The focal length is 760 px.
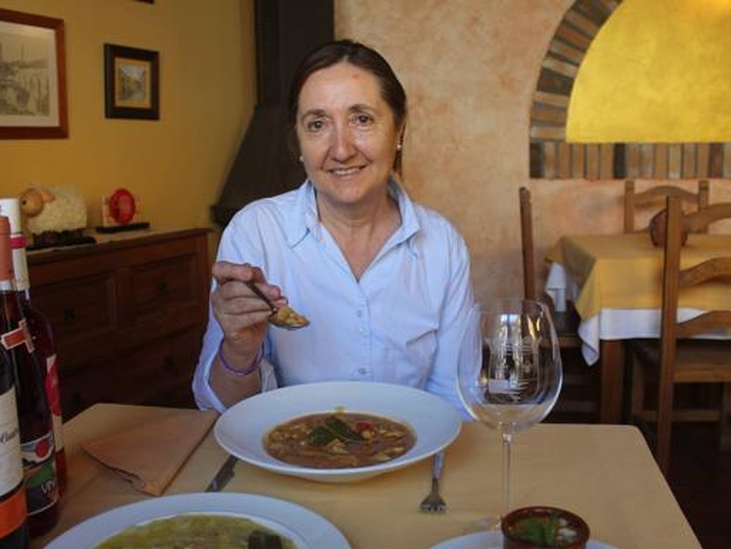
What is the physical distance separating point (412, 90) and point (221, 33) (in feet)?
3.68

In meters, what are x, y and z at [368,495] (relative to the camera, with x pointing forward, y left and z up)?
(0.94, 0.00, -0.27)

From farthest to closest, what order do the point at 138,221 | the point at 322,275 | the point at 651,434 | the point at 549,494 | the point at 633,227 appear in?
the point at 633,227, the point at 138,221, the point at 651,434, the point at 322,275, the point at 549,494

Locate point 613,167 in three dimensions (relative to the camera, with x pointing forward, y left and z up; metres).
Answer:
(4.32, -1.40, 0.60)

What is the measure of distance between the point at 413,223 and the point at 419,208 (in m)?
0.07

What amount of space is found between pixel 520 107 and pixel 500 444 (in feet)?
11.6

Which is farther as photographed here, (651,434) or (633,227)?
(633,227)

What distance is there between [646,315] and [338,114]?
1.76m

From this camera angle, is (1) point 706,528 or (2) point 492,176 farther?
(2) point 492,176

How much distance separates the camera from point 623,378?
10.2 feet

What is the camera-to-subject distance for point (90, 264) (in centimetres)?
265

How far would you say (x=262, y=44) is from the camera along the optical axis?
429 centimetres

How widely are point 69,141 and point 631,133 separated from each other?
119 inches

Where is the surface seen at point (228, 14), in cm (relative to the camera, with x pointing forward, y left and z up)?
(410, 74, 140)

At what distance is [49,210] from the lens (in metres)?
2.60

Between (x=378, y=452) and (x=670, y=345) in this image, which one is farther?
(x=670, y=345)

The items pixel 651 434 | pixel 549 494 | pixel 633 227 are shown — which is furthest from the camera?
pixel 633 227

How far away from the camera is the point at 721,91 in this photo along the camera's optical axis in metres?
4.30

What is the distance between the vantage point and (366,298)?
1513 millimetres

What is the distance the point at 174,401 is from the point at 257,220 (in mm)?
1906

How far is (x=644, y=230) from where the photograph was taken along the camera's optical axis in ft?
12.8

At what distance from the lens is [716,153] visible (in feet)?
14.0

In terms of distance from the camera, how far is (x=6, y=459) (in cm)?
70
